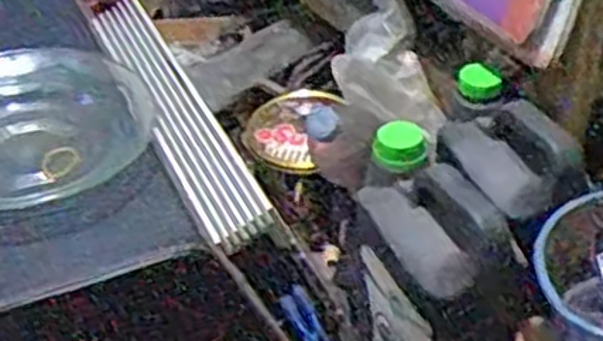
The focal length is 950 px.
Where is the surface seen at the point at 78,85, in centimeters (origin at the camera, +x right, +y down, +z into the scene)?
(-20.4, -7.8, 87.0)

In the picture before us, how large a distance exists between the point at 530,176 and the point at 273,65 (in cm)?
54.3

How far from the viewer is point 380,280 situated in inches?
38.40

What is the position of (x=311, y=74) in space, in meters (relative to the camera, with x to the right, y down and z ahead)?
(0.014, -0.139, 1.370)

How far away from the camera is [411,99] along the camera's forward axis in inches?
45.67

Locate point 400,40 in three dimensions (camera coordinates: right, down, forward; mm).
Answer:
(121, -159, 1159)

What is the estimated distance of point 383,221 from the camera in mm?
950

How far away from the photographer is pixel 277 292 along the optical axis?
2.737 ft

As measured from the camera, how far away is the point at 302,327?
852 millimetres

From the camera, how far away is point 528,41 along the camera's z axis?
3.114 ft

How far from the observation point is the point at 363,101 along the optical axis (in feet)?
3.847

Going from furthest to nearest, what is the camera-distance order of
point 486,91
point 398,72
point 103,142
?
point 398,72 > point 486,91 > point 103,142

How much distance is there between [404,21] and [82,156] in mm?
508

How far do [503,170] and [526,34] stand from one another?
180 millimetres

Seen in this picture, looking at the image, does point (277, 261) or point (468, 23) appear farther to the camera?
point (468, 23)

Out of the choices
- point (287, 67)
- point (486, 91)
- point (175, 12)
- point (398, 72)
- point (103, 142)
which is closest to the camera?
point (103, 142)

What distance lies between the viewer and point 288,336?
851 millimetres

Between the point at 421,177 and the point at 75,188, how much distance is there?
35.9cm

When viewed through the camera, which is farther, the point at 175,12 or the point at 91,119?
the point at 175,12

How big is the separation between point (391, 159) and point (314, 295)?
185 millimetres

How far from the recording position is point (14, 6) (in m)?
1.504

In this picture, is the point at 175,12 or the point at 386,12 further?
the point at 175,12
